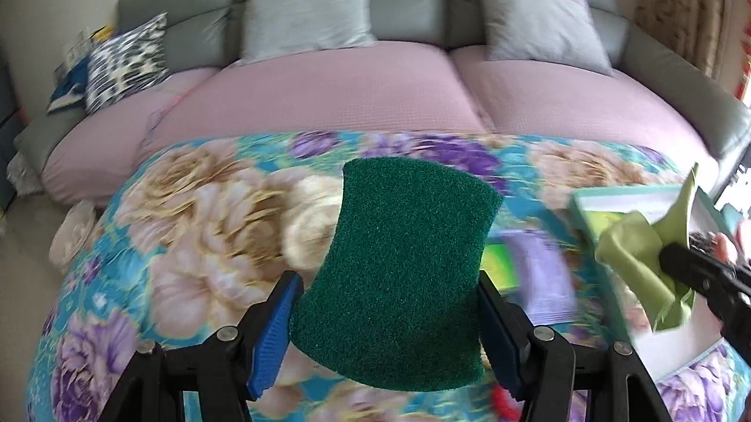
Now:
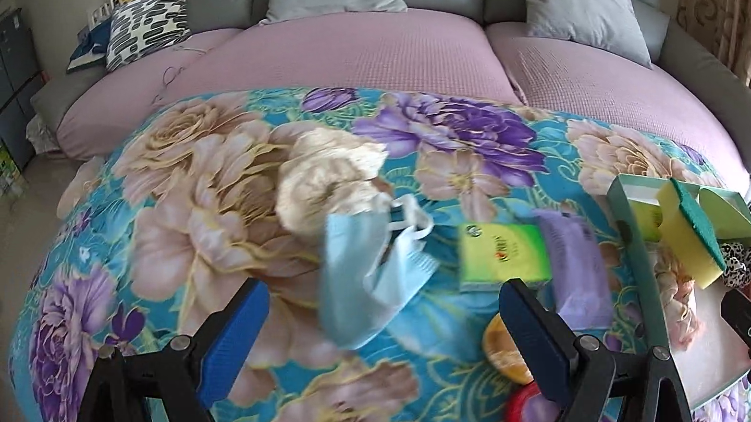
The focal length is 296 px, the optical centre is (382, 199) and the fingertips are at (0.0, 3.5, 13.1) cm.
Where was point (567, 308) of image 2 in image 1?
[534, 309]
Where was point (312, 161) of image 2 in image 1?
[310, 208]
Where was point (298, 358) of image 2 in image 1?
[319, 372]
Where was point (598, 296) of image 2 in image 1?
[562, 295]
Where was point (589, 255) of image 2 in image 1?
[551, 262]
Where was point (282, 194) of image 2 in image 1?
[287, 237]
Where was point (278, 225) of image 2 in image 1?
[287, 265]
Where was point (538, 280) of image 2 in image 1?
[507, 288]
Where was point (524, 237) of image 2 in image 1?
[493, 255]
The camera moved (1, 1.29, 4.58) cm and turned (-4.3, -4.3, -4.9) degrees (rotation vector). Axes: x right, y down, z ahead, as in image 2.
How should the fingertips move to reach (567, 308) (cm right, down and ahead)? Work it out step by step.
Same point in image 1: (534, 309)
Lens distortion: too large to triangulate
Depth by eye ≈ 15.9 cm
Right of the camera ≈ 12.3 cm
Down from the camera ≈ 7.2 cm
From the fingertips = (right, down, depth) - fingertips = (12.3, 7.2, 15.9) - (0.0, 3.5, 13.1) = (12.3, 3.7, 2.8) cm
Between the fingers? no
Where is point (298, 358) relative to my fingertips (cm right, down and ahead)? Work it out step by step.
Same point in image 1: (319, 372)
Lens distortion: significant, but it mostly cancels in the depth
With the camera's turn undone = (319, 372) rotated by (4.3, 4.3, 4.9) degrees = (331, 337)
Shift in x = 331 - 298 = 33 px
Pixels from centre = 331 - 382 = -51 px
Depth = (focal length × move right - pixels from centre × move ahead) / shift = (296 × 1 - (-51) × 4.58) / 33 = (296 - (-233.58)) / 33 = 529.58 / 33 = 16.0 cm
Right of the camera ≈ -5.2 cm
Down from the camera ≈ 9.9 cm
From the fingertips = (right, down, depth) - fingertips = (-5.2, 9.9, 16.0) - (0.0, 3.5, 13.1) = (-5.2, 6.4, 2.9) cm
Between the fingers? no
